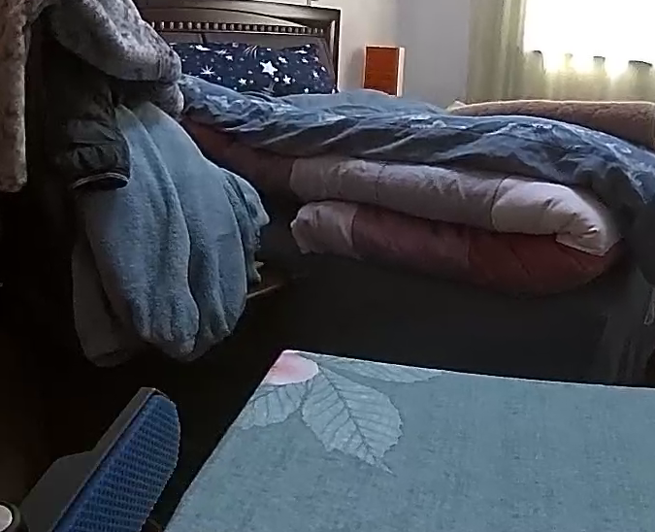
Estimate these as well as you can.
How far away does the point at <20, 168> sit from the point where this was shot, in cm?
About 65.0 cm.

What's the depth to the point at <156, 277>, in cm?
About 78.5 cm.

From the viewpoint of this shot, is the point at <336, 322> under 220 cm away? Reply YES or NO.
YES.

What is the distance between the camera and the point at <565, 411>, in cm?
About 56.3 cm.

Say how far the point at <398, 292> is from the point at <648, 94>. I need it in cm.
About 267.0 cm.

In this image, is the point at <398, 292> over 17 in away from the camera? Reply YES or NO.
YES.

